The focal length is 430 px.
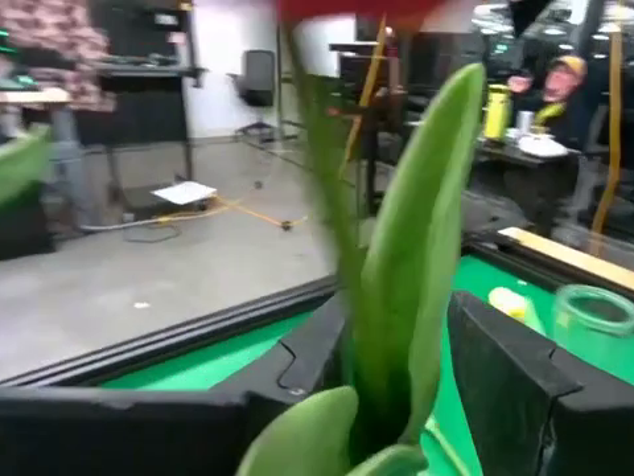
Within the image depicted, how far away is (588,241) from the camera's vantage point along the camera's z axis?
2.489 m

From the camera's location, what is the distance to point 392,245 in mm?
89

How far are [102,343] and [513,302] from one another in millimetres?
1709

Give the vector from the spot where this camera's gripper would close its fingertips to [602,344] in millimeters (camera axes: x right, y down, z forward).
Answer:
(148, 43, 128)

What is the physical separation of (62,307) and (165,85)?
1.597 m

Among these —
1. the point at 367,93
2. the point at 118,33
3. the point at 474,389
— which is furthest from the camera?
the point at 118,33

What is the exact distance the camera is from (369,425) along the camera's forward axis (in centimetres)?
8.9

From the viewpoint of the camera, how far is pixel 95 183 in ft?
10.057

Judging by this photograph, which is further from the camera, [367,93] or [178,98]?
[178,98]

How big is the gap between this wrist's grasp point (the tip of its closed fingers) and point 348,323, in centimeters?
2.5

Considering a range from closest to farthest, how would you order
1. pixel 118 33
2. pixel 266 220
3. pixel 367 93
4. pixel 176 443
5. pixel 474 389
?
1. pixel 176 443
2. pixel 474 389
3. pixel 367 93
4. pixel 118 33
5. pixel 266 220

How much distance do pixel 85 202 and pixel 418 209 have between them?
120.03 inches

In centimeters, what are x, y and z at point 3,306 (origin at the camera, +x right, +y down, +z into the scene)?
(-135.3, 29.7, 198.2)

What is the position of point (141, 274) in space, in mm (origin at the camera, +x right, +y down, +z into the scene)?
(-881, 186, 2265)

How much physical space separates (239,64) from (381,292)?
17.193 feet

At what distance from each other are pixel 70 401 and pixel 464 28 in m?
3.658

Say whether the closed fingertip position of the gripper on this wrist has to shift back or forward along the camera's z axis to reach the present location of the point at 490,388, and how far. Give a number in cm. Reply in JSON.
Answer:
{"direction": "back", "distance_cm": 3.1}

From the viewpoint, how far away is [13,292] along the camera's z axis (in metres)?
2.084

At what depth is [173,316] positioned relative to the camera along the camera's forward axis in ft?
6.362

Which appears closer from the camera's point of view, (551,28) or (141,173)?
(551,28)

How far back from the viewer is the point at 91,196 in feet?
9.425

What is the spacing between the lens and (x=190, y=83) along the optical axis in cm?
292.6

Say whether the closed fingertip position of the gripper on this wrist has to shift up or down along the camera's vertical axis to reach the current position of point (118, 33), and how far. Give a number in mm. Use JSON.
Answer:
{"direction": "up", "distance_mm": 1170}

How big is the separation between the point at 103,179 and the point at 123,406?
3.393 m

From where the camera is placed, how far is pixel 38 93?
2.429m

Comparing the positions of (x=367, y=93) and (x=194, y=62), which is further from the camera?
(x=194, y=62)

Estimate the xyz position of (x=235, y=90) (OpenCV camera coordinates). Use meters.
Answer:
(-0.909, -1.677, 4.994)
